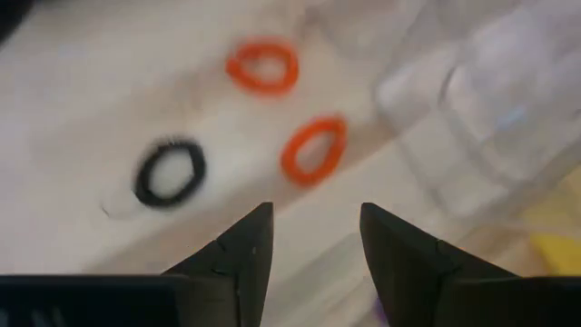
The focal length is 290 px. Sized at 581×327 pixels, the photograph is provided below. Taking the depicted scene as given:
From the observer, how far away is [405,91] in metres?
0.249

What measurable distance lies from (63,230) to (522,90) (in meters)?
0.389

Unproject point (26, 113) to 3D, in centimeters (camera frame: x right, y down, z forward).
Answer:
(-17.9, -3.5, 19.5)

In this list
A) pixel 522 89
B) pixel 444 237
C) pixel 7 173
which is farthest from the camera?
pixel 522 89

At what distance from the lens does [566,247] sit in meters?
0.249

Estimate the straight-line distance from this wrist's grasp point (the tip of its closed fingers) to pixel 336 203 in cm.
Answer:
11.6

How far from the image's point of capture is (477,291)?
0.162ft

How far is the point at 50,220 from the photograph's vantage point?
18.8 cm

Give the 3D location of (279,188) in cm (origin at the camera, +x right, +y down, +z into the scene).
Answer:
(-1.0, 1.6, 21.7)

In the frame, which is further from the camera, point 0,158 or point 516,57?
point 516,57

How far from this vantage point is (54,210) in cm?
18.9

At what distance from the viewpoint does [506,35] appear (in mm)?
279

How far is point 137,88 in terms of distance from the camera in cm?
21.1

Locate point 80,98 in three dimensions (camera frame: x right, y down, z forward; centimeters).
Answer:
(-14.8, -4.7, 20.3)

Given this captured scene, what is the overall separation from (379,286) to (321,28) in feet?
0.712

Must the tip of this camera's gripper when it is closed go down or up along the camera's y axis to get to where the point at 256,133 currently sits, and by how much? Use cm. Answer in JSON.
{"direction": "up", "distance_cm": 4.4}

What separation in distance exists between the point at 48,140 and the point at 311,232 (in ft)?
0.627

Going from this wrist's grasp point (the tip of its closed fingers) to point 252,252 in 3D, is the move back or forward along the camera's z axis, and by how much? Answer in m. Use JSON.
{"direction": "back", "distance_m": 0.039}

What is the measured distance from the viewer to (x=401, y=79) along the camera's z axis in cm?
25.0

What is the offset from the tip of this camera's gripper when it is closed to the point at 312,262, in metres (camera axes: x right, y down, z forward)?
(0.005, 0.050, 0.103)

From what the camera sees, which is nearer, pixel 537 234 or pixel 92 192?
pixel 92 192

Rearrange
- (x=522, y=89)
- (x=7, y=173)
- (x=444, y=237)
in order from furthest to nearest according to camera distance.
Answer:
(x=522, y=89) > (x=444, y=237) > (x=7, y=173)

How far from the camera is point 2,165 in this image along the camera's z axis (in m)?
0.188

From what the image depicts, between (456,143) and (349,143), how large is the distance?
3.79 inches

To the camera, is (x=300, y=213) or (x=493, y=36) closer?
(x=300, y=213)

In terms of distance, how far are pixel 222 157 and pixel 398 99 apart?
0.500 ft

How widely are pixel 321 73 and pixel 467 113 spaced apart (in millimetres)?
135
